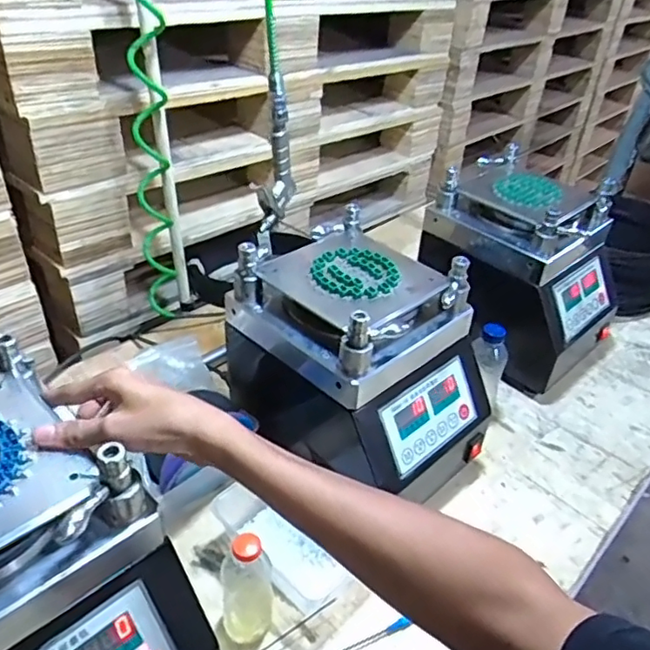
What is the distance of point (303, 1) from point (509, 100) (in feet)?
3.74

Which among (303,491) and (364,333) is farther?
(364,333)

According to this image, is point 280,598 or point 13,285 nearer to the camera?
point 280,598

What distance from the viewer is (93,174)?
97.5 centimetres

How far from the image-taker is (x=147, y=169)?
1050 mm

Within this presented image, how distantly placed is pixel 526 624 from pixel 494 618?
2.0 cm

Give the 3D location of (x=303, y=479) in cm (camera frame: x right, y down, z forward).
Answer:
(-1.5, 11.0, 42.1)

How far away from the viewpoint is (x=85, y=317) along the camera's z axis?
3.477 feet

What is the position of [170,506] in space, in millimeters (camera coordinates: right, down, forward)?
(-181, 215, 708)

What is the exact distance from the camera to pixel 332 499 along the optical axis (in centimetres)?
41.4

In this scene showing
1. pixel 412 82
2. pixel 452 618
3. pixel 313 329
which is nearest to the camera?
pixel 452 618

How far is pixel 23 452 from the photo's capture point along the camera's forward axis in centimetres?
45.9

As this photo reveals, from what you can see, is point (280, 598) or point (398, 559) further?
point (280, 598)

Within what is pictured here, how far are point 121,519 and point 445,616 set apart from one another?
0.25 meters

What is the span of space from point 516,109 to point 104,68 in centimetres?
153.2

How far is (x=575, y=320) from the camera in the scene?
93.0 centimetres

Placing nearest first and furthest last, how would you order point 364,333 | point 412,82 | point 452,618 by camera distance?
point 452,618, point 364,333, point 412,82

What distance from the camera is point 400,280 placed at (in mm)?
699

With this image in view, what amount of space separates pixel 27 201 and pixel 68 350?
0.925 feet

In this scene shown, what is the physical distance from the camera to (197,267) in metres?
1.16

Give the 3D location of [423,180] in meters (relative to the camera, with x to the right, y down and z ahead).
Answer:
(0.274, -0.400, 1.658)

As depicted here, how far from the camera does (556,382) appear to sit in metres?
1.07

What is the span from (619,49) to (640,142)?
499 mm
